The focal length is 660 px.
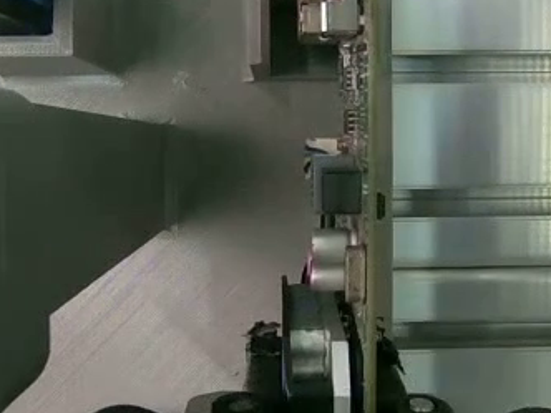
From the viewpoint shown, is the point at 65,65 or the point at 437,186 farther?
the point at 437,186

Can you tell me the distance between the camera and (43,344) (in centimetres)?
6.4

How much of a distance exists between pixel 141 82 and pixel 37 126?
0.125 metres

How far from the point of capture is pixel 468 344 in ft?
0.648

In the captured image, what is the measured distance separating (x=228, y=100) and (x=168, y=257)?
0.159 ft

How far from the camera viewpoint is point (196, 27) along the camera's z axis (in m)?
0.183

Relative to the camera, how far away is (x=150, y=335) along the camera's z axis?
0.632 ft

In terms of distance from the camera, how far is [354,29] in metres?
0.113

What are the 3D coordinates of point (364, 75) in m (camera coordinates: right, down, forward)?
(0.016, -0.024, 0.116)

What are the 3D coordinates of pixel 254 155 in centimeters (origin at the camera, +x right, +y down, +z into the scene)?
(-0.6, -1.5, 18.7)

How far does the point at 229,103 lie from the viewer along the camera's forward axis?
0.185 metres

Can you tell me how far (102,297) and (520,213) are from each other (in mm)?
125

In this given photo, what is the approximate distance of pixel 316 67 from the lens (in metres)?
0.183

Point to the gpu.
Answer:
(352,136)

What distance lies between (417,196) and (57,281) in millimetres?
140

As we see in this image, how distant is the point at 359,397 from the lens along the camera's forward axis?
11.9cm

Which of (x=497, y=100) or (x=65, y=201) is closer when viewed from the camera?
(x=65, y=201)

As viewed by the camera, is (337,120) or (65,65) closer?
(65,65)
